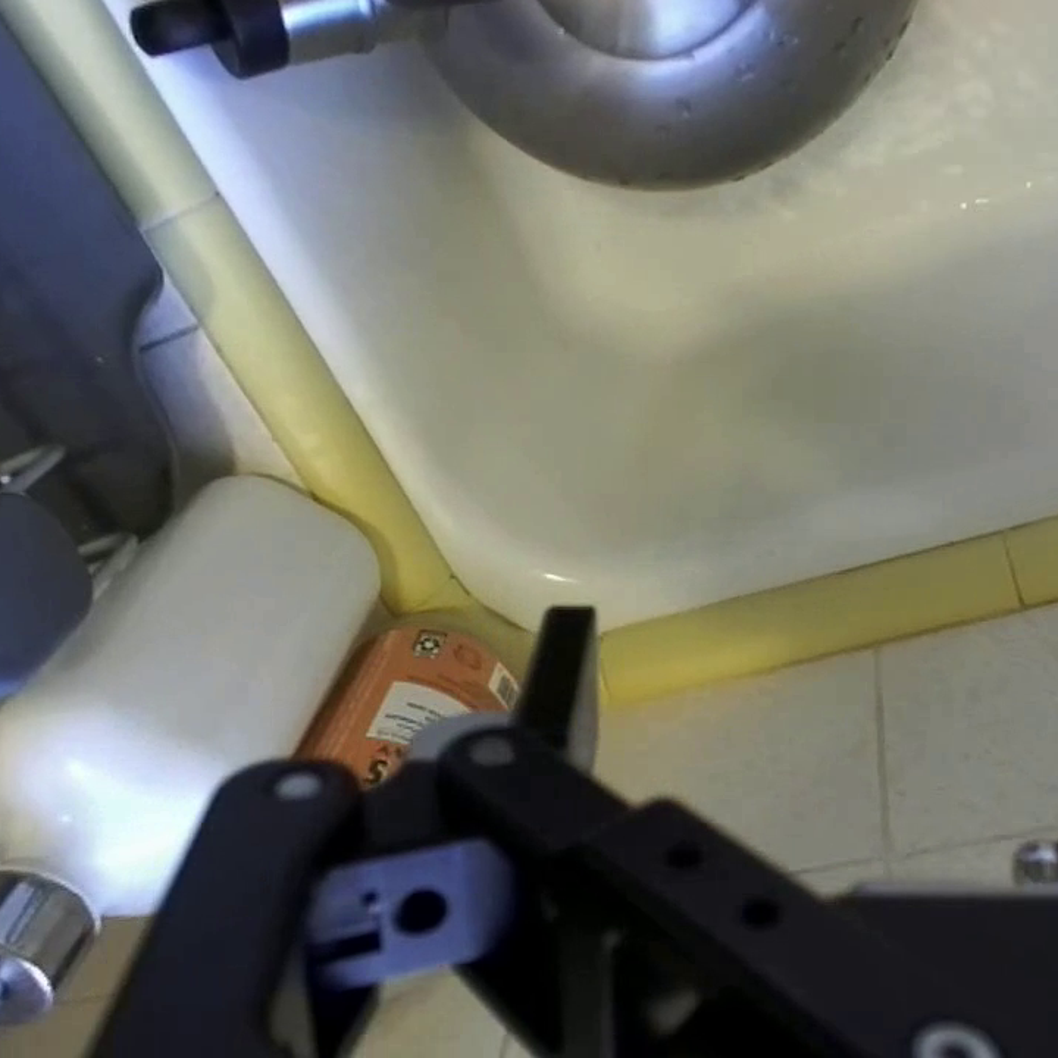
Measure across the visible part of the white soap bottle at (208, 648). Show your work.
Actual span ≈ 13.9 cm
Endpoints: (34, 870), (321, 506)
Span in pixels = √((321 − 34)² + (870 − 506)²) = 464 px
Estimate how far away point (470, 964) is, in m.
0.115
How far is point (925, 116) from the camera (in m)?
0.443
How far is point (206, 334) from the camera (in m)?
0.339
